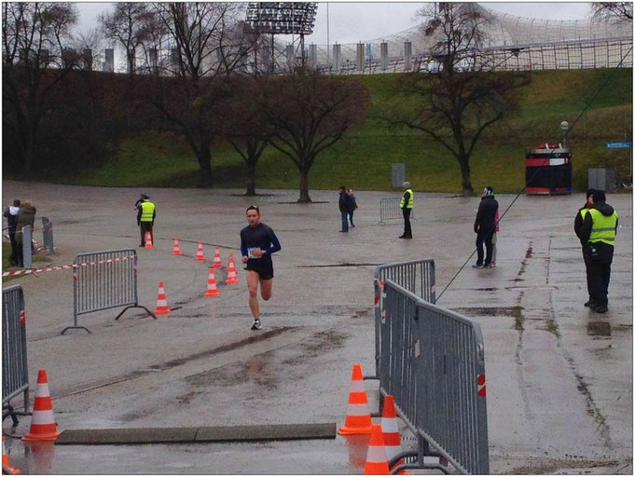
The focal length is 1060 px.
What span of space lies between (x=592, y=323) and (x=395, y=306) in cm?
593

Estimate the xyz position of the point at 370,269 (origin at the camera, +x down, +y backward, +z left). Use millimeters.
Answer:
(675, -22922, -1149)

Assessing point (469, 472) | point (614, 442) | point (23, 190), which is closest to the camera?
point (469, 472)

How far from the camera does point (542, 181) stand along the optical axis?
56969 millimetres

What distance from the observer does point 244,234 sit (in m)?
14.6

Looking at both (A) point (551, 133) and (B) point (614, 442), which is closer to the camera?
(B) point (614, 442)

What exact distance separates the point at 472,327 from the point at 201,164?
6732 cm

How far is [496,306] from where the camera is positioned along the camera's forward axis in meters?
16.3

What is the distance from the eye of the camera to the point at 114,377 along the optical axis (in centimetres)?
1168

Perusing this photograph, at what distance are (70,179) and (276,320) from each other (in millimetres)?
64914

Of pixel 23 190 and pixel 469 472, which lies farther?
pixel 23 190

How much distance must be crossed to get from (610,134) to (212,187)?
88.5 feet

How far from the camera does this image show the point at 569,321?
47.2 feet

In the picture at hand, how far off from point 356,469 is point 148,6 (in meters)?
72.6

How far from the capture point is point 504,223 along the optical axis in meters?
36.7

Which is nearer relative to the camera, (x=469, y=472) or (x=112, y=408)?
(x=469, y=472)

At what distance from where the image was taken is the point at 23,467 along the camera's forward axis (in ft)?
26.3

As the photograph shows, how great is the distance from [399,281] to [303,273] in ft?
36.0

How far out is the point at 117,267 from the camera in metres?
17.3

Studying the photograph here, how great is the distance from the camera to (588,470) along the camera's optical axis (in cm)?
733

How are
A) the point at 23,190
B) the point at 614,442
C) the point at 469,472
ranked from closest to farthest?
the point at 469,472 < the point at 614,442 < the point at 23,190

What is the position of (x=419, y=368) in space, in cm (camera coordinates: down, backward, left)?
(95, -777, -75)

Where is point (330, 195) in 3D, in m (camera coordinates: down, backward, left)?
(-2.61, -63.88, -0.79)
